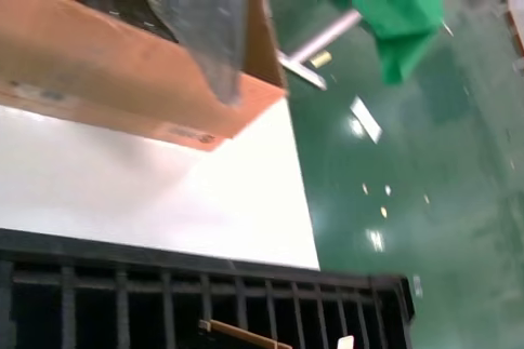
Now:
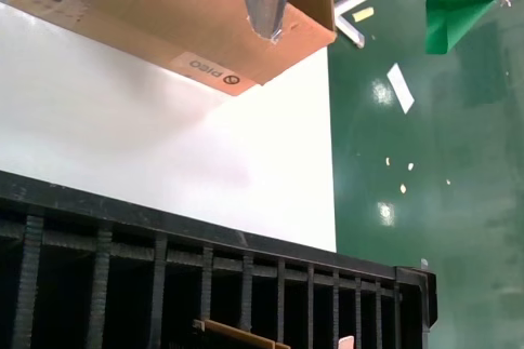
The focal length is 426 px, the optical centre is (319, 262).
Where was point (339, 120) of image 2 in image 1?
[314, 158]
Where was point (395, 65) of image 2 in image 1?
[358, 100]
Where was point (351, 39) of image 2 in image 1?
[314, 84]
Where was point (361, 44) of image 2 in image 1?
[324, 87]
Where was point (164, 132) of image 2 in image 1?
[155, 191]
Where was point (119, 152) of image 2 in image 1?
[120, 213]
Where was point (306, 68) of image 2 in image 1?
[270, 119]
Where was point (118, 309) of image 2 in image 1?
[138, 335]
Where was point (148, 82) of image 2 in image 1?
[137, 151]
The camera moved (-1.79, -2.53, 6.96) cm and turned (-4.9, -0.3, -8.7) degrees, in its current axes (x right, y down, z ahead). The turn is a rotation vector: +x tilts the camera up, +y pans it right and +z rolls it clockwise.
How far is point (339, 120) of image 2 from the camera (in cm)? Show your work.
Match in image 1: (314, 158)
Lens distortion: small
Corrected for the turn = (314, 158) rotated by (4.9, 0.3, 8.7) degrees = (335, 119)
Disparity in x = 335 - 339 = -4 px, too small to triangulate
Depth ~ 198.2 cm
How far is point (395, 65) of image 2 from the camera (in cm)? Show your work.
Match in image 1: (358, 100)
Lens distortion: small
Corrected for the turn = (358, 100) rotated by (4.9, 0.3, 8.7) degrees = (390, 65)
Disparity in x = 390 - 395 = -5 px, too small to triangulate
Depth ~ 247.9 cm
